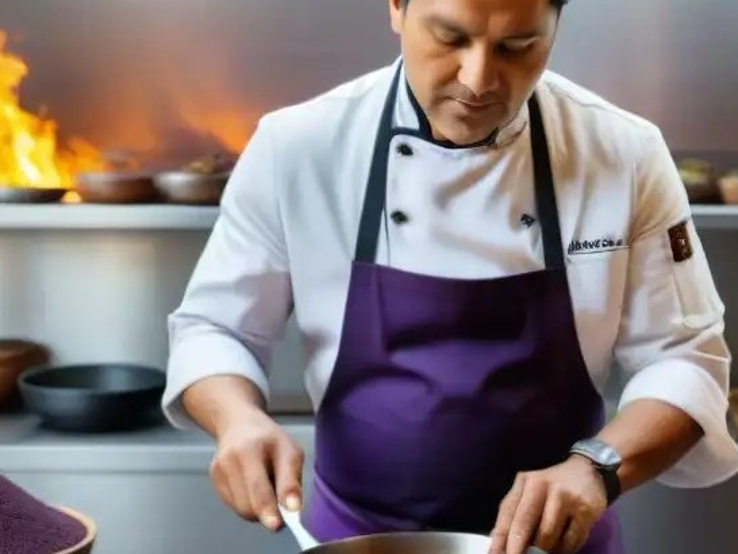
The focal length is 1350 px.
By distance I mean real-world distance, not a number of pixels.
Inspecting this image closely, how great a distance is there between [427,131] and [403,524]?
64 cm

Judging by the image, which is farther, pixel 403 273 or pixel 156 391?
pixel 156 391

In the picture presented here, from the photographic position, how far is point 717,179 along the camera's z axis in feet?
11.5

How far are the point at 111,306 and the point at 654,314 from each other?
6.90 feet

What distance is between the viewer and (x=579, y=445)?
6.24 ft

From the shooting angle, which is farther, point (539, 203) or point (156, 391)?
point (156, 391)

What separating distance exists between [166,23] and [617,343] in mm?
2053

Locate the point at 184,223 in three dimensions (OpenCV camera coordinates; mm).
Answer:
(-462, -135, 3443)

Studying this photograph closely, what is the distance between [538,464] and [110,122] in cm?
210

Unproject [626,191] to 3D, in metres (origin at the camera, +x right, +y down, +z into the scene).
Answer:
(0.43, -0.14, 2.22)

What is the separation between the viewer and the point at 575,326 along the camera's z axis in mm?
2215

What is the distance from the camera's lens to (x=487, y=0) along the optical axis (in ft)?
5.74

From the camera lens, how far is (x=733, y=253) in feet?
12.6

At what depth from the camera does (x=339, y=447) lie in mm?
2278

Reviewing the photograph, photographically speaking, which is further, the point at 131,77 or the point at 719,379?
the point at 131,77

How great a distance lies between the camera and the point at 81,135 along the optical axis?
390 cm

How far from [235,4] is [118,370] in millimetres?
1077

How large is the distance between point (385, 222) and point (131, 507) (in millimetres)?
1524

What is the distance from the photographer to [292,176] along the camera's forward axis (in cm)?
228

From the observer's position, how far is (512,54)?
1.81 metres

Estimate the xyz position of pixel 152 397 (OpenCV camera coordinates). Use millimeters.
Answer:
(-566, 317, 3602)
